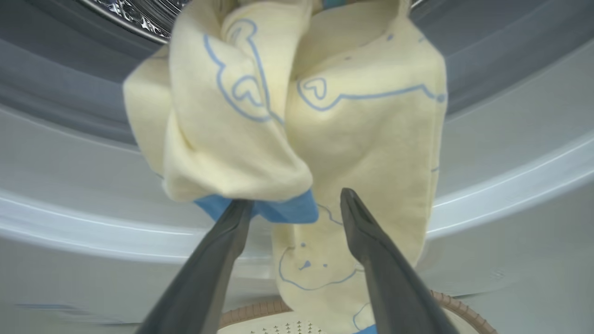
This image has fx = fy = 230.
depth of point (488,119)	0.115m
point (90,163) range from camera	0.119m
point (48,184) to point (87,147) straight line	0.044m
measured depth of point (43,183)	0.124m
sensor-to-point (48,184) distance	0.125m
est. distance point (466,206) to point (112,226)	0.227m
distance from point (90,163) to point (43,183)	0.036m
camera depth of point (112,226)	0.142m
